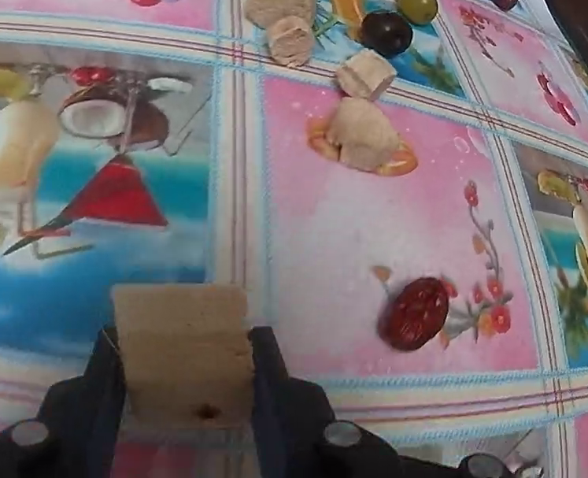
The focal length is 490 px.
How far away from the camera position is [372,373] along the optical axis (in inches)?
6.15

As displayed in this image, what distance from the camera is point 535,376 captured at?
182mm

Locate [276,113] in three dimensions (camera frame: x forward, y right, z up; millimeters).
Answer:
(193, -6, 51)

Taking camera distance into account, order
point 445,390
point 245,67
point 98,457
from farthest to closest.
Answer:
1. point 245,67
2. point 445,390
3. point 98,457

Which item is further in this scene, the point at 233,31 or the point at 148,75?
the point at 233,31

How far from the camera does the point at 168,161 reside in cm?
16.5

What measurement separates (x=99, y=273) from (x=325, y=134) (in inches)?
4.26

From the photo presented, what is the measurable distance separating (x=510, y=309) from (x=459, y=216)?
0.152ft

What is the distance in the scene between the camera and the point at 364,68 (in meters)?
0.20

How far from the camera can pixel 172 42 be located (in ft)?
0.64

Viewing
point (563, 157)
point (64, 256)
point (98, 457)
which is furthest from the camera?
point (563, 157)

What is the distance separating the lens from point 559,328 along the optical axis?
200 mm

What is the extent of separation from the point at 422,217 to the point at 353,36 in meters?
0.11

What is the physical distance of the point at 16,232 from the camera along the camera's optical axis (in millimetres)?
133

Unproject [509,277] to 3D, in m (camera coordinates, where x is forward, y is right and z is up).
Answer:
(0.201, 0.097, -0.018)

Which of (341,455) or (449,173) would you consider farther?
(449,173)

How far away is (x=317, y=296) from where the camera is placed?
0.16 metres

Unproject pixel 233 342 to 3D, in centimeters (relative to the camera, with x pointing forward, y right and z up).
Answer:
(10.3, -1.3, -2.3)

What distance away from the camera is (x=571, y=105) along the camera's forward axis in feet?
1.03

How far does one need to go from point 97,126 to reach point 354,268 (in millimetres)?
106

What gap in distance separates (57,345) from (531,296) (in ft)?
0.63

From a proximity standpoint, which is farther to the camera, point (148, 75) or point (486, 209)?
point (486, 209)

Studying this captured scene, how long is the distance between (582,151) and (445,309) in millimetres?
207
